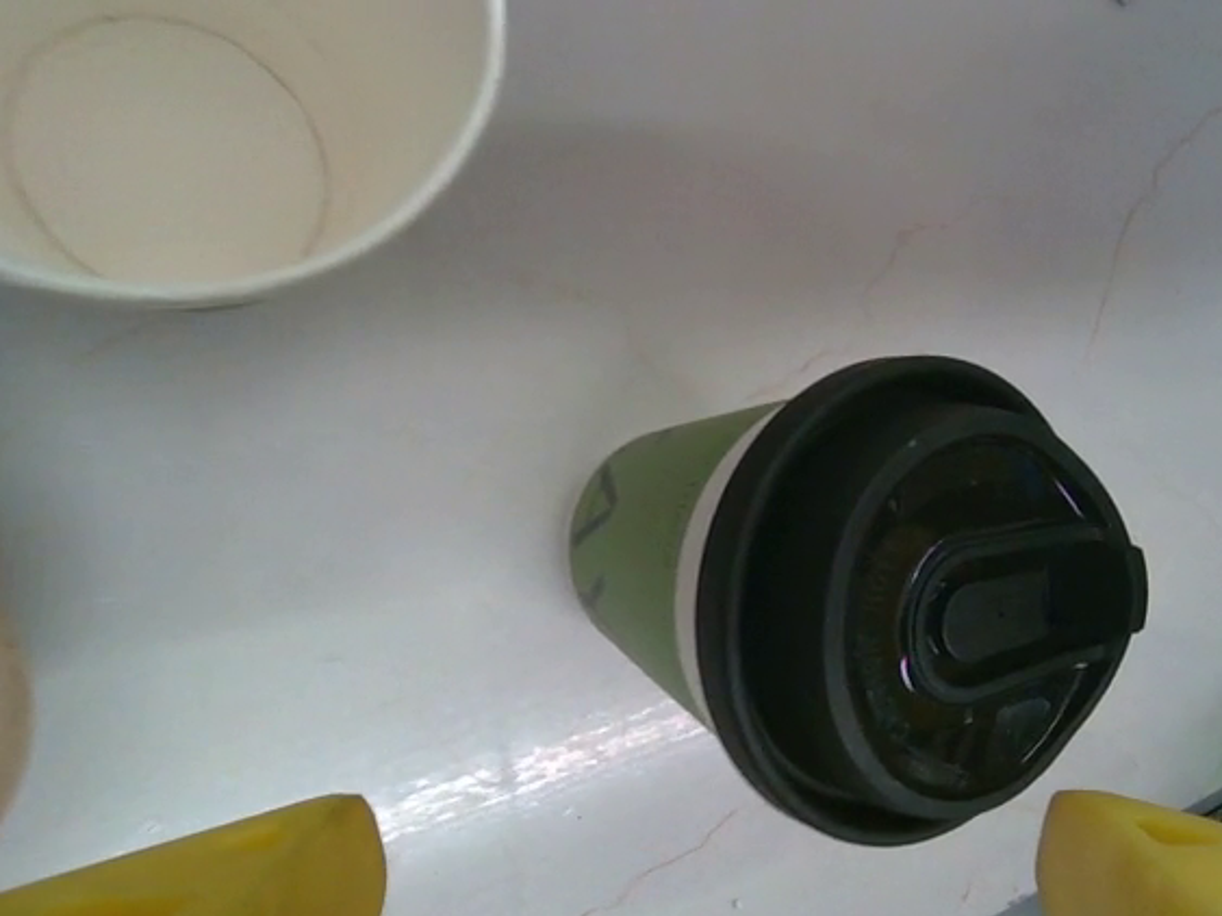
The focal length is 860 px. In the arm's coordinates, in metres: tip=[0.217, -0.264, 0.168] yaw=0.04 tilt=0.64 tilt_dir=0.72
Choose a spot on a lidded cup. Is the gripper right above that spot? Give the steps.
Lidded cup: pixel (869, 598)
Where the gripper would land: (423, 624)
Error right in the picture ≈ 0.046 m
Error up in the picture ≈ 0.018 m
Picture right, in the arm's axes = (cos(yaw), sin(yaw)) = (cos(0.04), sin(0.04)) = (0.999, 0.040)
Picture up, in the arm's axes = (-sin(yaw), cos(yaw)) = (-0.040, 0.999)
Move = error right × picture right + error up × picture up = 0.046 × (0.999, 0.040) + 0.018 × (-0.040, 0.999) = (0.045, 0.020) m
Goal = tip + move = (0.217, -0.264) + (0.045, 0.020) = (0.262, -0.244) m
Distance to move = √(0.045² + 0.020²) = 0.049 m
Lined up (within 0.02 m)? 0.049 ≥ 0.02, so no
